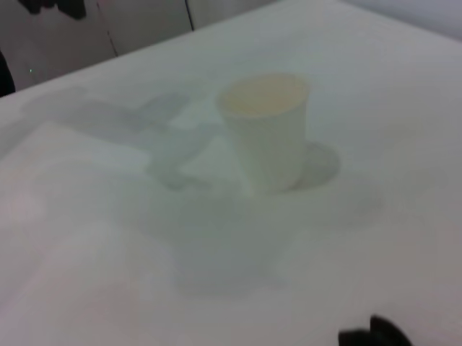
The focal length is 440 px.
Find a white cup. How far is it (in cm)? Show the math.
Pixel: (262, 108)
Edges: (255, 77), (297, 182)
Apparent size = sqrt((297 - 255)^2 + (182 - 77)^2) = 113 px
Real size ≈ 10.1 cm
Depth = focal length * real size / apparent size = 440 * 10.1 / 113 = 39.3 cm
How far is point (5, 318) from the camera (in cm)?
33.0
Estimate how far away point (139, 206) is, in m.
0.41
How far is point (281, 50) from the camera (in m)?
0.63
